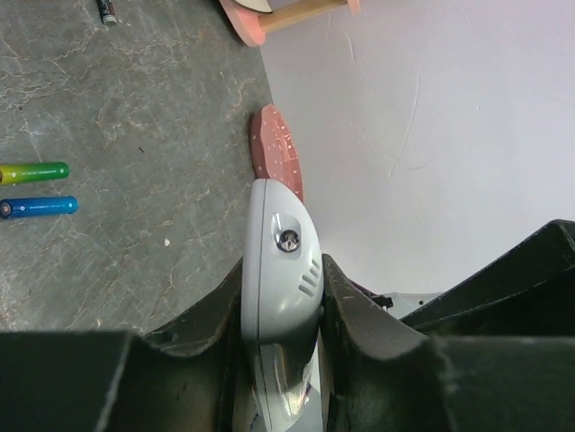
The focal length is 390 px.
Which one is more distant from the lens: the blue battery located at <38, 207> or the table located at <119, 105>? table
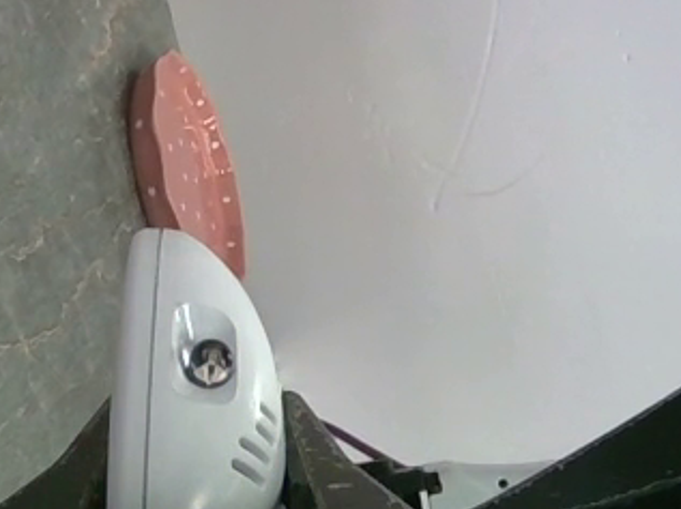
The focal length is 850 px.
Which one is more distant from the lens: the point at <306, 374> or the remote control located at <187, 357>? point at <306, 374>
